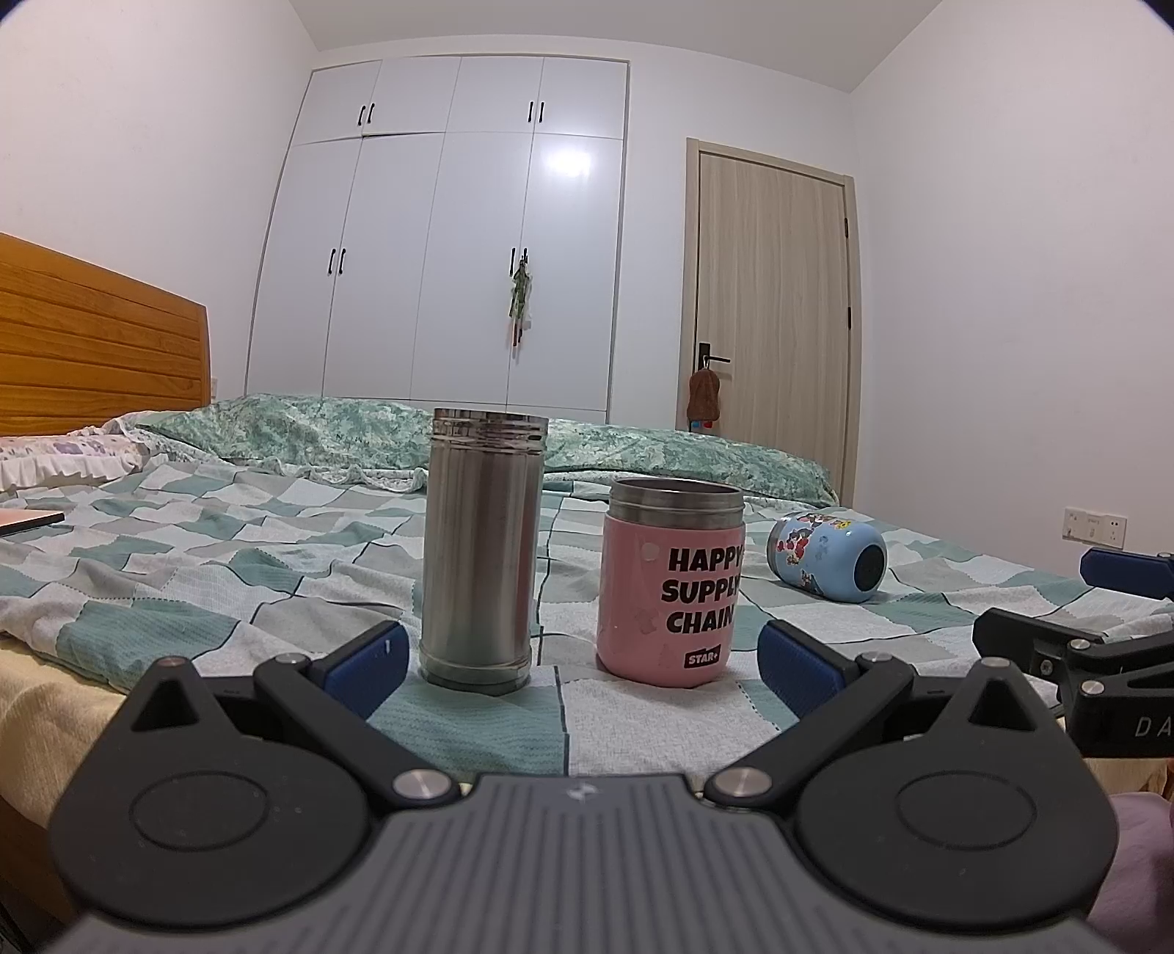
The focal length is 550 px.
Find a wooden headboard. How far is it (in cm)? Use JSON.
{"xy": [132, 329], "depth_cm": 128.6}
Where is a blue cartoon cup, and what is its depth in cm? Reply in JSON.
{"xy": [825, 555], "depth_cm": 48.5}
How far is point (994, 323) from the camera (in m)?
1.499
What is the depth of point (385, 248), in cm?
221.8
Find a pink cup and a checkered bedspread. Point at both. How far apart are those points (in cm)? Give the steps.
Pink cup: at (674, 538), depth ~ 28.1 cm
Checkered bedspread: at (218, 564), depth ~ 37.0 cm
Offset in the image plane ~ 34.6 cm
Depth offset = 37.0 - 28.1 = 8.9 cm
Distance = sqrt(offset in the image plane**2 + depth offset**2) = sqrt(34.6**2 + 8.9**2) = 35.7 cm
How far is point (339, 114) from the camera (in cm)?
211.5
